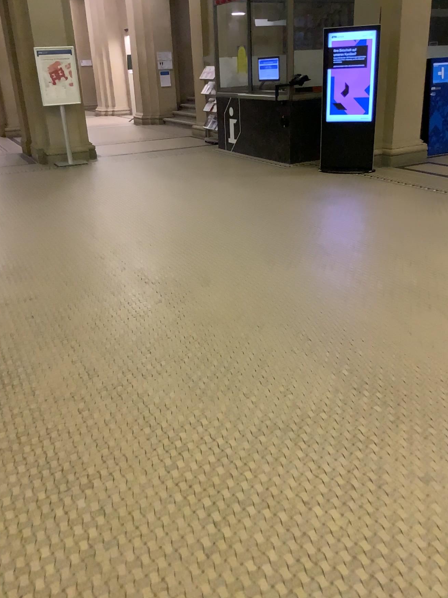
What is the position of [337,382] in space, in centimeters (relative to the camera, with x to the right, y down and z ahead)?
(55, 40, 262)

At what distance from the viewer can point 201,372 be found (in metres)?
2.79

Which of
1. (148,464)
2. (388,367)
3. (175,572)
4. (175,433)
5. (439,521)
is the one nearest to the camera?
(175,572)

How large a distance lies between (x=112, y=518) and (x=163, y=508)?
18 centimetres

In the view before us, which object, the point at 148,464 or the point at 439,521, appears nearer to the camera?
the point at 439,521

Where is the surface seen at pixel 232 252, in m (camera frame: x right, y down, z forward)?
(0.07, -0.39, 4.49)

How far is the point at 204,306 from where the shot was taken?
3527 millimetres

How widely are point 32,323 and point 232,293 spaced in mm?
1301

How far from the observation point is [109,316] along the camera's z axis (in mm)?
3462

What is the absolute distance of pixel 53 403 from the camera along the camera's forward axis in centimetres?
258

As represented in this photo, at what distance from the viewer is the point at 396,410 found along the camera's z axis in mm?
2385

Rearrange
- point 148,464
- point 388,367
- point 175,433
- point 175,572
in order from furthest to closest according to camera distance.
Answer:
point 388,367 → point 175,433 → point 148,464 → point 175,572

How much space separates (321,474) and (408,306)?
168cm

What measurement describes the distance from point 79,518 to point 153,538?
0.29 metres

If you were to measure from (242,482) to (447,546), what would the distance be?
0.72 meters

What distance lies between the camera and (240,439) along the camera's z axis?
7.43ft

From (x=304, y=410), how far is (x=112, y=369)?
104 centimetres

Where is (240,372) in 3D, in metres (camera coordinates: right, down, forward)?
(0.08, 0.37, 2.76)

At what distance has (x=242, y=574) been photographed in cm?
166

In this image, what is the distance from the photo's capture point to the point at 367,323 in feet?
10.4

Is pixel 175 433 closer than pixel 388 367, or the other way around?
pixel 175 433

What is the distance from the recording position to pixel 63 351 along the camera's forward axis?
3055mm
